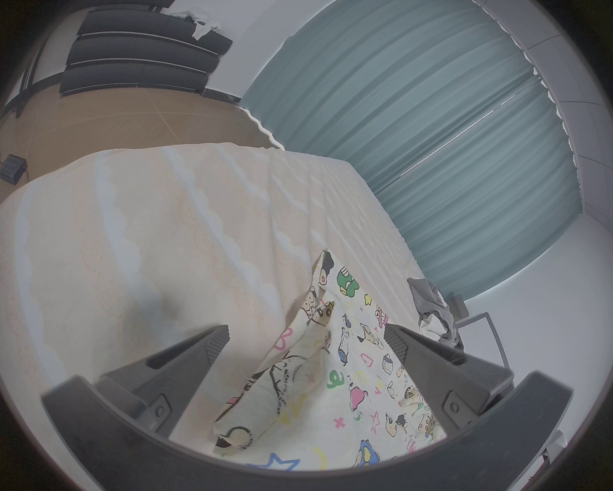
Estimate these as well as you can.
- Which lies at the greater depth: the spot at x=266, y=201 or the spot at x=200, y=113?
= spot at x=200, y=113
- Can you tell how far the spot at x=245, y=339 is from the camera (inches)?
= 4.3
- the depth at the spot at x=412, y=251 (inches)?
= 57.5
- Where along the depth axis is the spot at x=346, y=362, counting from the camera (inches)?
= 5.3
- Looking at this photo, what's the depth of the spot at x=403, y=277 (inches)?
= 22.1
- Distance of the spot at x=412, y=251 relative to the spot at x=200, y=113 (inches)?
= 87.3
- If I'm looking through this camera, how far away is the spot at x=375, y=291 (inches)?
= 12.7
